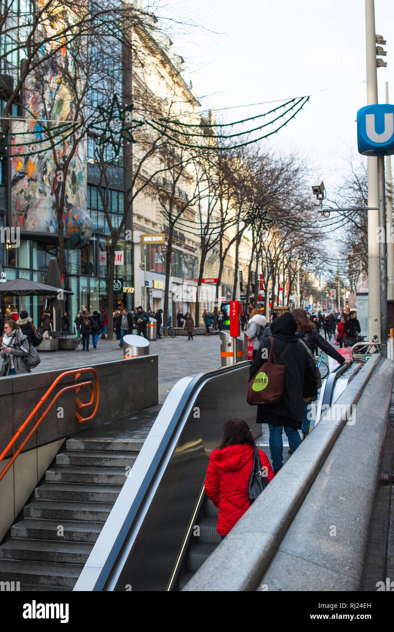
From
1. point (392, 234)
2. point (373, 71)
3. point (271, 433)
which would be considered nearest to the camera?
point (271, 433)

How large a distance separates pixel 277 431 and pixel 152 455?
1.44 m

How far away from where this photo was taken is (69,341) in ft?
85.0

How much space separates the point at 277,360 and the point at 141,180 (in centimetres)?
4506

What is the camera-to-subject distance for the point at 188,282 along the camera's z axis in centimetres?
6581

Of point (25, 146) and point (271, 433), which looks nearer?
point (271, 433)

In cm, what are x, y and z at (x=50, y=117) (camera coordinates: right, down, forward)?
(-710, -965, 3180)

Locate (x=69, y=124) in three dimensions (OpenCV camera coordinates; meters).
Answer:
(-2.50, -3.75, 12.83)

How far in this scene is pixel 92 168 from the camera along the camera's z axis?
4491 cm

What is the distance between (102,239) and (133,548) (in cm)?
4253

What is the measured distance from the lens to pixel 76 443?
923 cm

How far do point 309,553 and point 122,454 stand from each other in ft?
20.9

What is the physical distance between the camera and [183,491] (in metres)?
6.57

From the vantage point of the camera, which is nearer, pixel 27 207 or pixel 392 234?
pixel 392 234

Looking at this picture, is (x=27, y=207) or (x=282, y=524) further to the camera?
(x=27, y=207)

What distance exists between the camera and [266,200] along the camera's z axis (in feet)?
130

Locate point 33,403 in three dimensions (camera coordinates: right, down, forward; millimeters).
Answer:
(-2174, 1172, 8734)

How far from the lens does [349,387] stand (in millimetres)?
6887

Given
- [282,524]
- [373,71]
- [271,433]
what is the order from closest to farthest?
[282,524] < [271,433] < [373,71]

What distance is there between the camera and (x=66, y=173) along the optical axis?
32.0m

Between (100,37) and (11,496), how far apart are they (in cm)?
1061

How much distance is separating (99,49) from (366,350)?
905 cm

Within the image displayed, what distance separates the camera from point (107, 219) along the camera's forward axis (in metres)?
33.0
